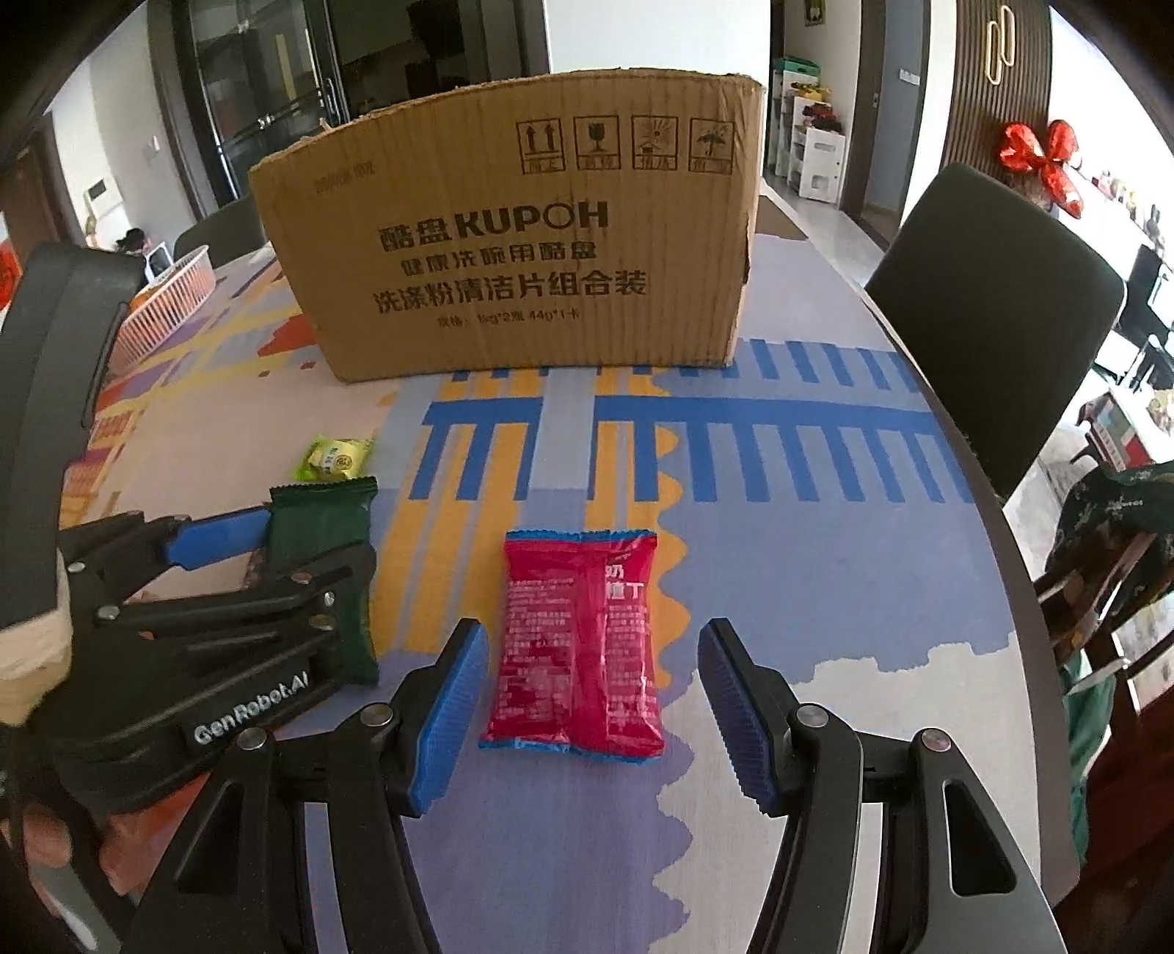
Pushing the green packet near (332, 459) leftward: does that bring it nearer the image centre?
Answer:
no
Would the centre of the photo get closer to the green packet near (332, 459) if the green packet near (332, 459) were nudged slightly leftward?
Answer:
no
